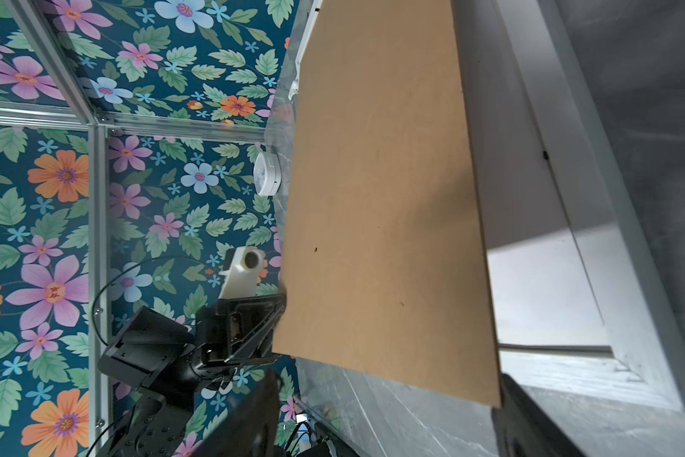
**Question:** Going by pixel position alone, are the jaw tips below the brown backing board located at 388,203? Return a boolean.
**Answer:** True

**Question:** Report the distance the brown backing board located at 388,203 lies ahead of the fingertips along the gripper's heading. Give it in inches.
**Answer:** 3.0

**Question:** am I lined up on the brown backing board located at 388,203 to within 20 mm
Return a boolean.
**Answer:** False

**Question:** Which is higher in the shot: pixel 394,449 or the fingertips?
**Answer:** The fingertips

